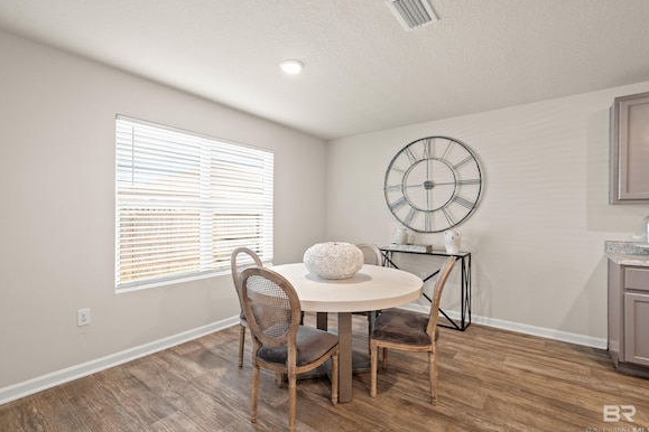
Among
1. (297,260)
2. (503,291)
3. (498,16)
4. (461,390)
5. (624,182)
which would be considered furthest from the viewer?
(297,260)

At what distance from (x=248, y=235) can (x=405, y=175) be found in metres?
2.09

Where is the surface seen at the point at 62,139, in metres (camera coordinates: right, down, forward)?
(-1.87, -0.55, 2.21)

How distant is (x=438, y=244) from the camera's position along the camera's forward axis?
12.4ft

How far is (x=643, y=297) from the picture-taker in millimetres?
2309

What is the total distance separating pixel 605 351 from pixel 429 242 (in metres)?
1.82

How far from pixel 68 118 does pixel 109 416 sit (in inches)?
79.7

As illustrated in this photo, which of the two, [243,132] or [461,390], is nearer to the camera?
[461,390]

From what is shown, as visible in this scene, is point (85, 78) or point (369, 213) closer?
point (85, 78)

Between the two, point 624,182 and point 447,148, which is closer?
point 624,182

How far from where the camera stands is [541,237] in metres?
3.19

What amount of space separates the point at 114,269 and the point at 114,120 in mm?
1195

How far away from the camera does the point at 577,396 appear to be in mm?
2116

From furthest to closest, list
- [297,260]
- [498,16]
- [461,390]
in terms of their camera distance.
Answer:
[297,260]
[461,390]
[498,16]

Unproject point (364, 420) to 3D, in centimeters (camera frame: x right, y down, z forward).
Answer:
(24, 119, 184)

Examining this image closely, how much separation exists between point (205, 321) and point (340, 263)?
5.84 feet

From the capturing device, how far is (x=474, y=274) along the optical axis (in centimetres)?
356

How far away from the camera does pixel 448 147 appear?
3708mm

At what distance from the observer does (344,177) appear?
4598mm

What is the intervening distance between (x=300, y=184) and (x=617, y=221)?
3.34 metres

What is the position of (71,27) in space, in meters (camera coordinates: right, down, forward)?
(-1.57, -1.17, 1.92)

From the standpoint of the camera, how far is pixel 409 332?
6.76 ft

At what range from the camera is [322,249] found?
2245 mm
